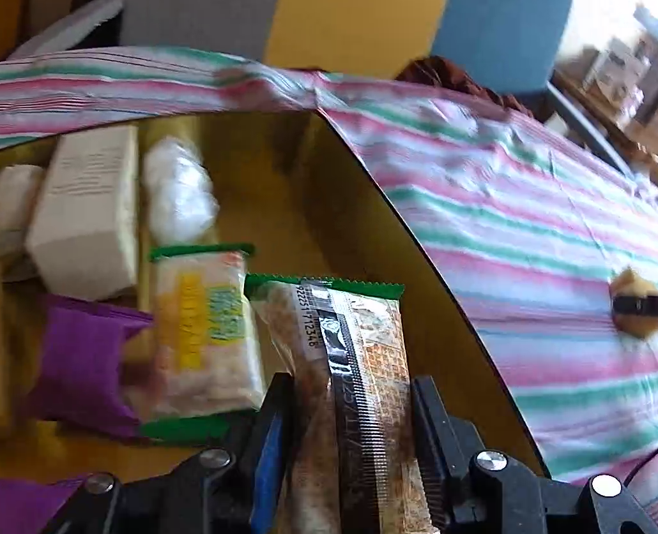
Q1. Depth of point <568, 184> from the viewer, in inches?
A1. about 18.1 in

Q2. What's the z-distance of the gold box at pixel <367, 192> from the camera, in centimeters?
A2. about 22.9 cm

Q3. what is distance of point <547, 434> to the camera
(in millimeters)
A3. about 198 mm

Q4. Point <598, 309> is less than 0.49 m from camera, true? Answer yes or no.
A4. yes

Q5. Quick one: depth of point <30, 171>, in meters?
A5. about 0.188 m

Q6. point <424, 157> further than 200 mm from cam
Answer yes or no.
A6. yes

